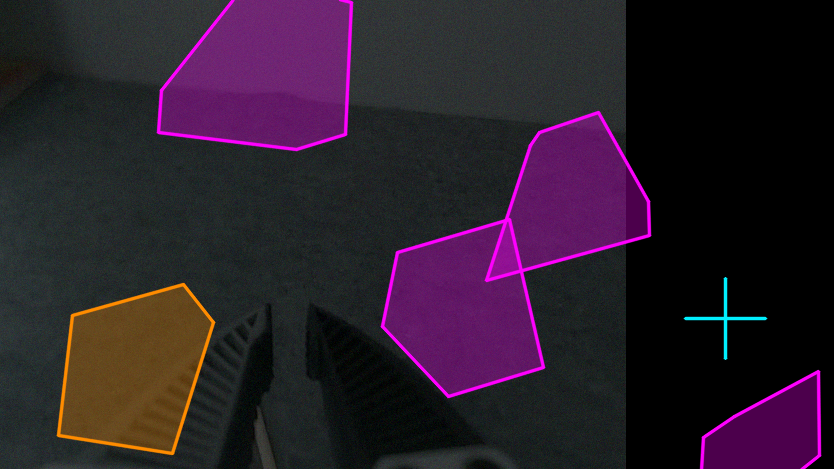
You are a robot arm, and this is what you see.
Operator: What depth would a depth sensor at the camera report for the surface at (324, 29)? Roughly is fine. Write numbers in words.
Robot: four hundred twenty-two millimetres
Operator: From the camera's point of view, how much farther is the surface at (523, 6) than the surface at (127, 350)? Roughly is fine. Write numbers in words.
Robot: one hundred thirty-four millimetres
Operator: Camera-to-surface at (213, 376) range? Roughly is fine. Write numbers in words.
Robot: ninety-nine millimetres
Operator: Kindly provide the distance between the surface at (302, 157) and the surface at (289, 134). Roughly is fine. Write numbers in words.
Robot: thirty-five millimetres
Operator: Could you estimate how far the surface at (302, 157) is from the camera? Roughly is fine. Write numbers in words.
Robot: three hundred ninety-six millimetres
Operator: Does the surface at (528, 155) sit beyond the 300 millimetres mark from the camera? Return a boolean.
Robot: true
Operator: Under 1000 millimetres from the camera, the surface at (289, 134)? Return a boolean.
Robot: true
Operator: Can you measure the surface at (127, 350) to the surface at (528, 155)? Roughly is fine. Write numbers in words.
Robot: three hundred forty-four millimetres
